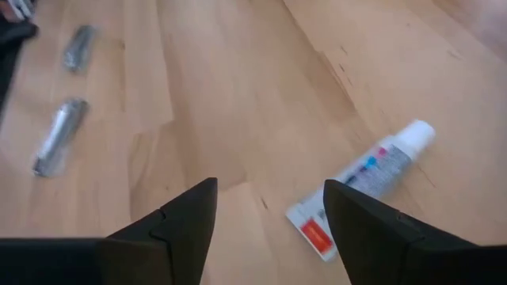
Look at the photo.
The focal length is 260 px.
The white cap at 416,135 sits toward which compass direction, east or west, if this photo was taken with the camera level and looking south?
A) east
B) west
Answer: B) west
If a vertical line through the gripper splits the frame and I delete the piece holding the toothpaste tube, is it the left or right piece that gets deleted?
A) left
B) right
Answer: B) right
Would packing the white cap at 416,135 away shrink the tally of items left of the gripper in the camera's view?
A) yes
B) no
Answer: B) no
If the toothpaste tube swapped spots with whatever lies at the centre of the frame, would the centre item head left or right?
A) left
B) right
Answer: B) right
